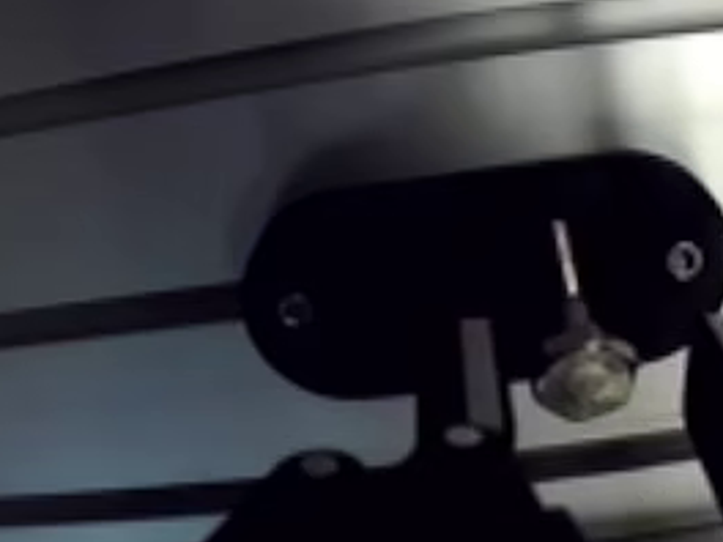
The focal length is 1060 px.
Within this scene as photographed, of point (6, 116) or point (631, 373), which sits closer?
point (631, 373)

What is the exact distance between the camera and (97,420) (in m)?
0.247

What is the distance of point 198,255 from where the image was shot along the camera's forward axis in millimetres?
230

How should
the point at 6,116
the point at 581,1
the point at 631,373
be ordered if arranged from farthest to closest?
1. the point at 6,116
2. the point at 581,1
3. the point at 631,373

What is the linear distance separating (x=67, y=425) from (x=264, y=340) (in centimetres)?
6.1

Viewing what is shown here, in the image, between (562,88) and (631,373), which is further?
(562,88)

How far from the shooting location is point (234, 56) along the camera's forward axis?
0.718ft

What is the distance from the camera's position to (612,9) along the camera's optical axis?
0.208 meters

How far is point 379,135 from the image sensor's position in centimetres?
21.8

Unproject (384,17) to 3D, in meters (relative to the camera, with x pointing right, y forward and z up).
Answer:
(0.005, 0.209, 0.051)

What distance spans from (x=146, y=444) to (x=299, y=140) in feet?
0.275

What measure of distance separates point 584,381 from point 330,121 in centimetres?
7.9

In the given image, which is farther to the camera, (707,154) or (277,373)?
(277,373)

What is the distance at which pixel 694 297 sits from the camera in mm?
211

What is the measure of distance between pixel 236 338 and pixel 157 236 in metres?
0.029

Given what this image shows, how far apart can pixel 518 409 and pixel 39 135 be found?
0.124 metres

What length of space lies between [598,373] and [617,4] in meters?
0.080

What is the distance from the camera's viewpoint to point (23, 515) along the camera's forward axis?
263mm

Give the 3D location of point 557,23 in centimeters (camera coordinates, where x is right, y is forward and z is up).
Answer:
(4.0, 21.0, 5.1)

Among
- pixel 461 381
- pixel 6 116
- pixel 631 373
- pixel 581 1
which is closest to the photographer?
pixel 461 381

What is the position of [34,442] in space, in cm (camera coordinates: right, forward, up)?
(-8.1, 25.1, -4.2)

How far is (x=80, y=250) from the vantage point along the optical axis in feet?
0.761

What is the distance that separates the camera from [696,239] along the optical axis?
8.21 inches
